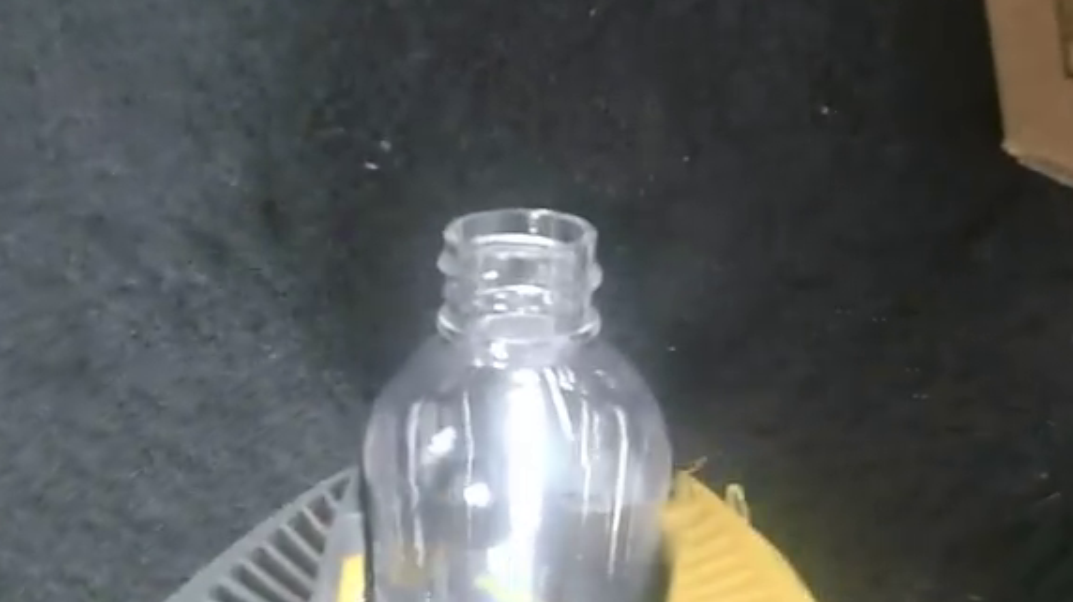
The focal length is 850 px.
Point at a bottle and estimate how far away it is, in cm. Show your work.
Position in the image: (518, 454)
Endpoints: (368, 519), (657, 519)
Size in the image = 657 - 368 = 289 px
Physical size ≈ 4.0 cm
Depth = focal length * physical size / size in the image = 850 * 4.0 / 289 = 11.8 cm
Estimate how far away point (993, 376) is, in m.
0.149
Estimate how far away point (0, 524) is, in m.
0.154
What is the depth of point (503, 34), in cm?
11.9
